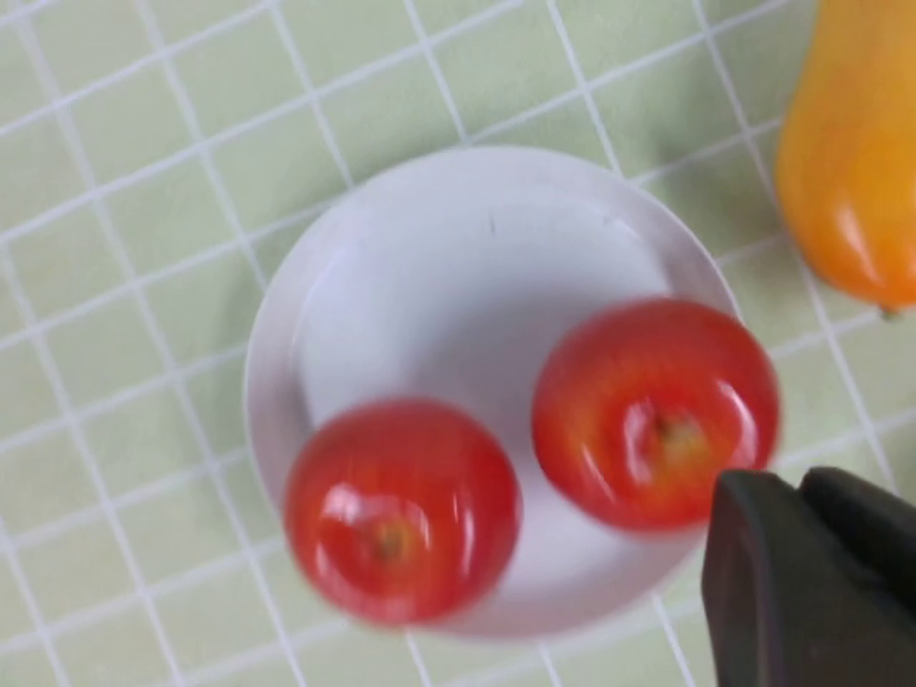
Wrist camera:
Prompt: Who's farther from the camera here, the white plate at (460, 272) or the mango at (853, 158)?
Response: The white plate

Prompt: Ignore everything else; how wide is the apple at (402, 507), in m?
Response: About 0.076 meters

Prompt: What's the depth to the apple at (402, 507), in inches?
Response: About 10.6 inches

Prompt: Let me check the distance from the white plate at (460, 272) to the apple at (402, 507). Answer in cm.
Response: About 10.7 centimeters

